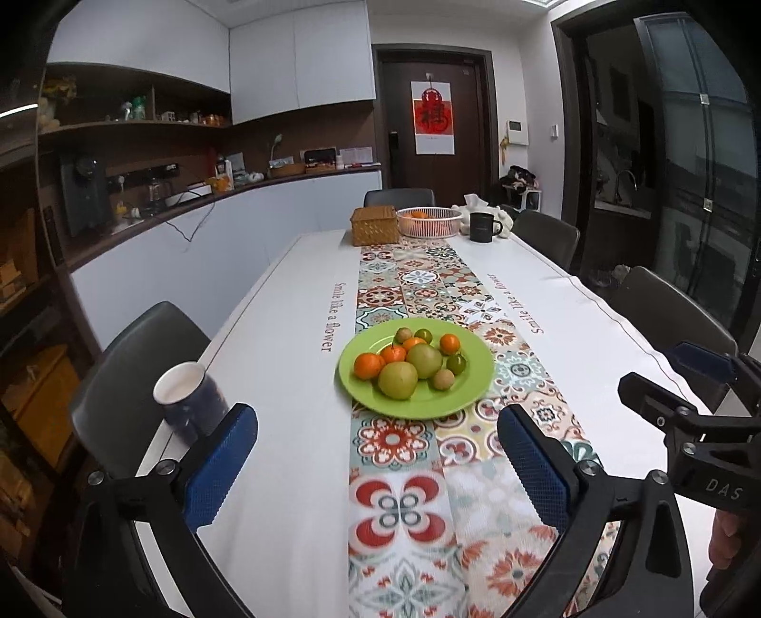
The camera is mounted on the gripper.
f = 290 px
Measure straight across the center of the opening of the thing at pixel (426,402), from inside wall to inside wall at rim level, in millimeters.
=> 199
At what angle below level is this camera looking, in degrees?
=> 29
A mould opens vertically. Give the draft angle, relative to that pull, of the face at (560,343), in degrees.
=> 90
